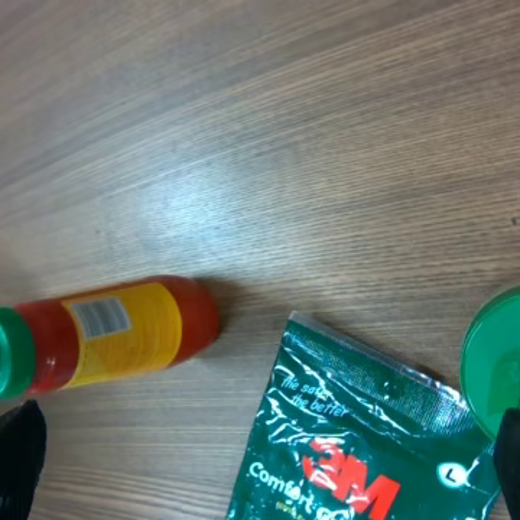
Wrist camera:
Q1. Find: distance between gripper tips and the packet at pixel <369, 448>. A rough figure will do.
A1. Roughly 19 cm.

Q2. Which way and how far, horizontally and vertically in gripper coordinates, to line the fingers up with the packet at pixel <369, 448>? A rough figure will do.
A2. 6 cm right, 14 cm down.

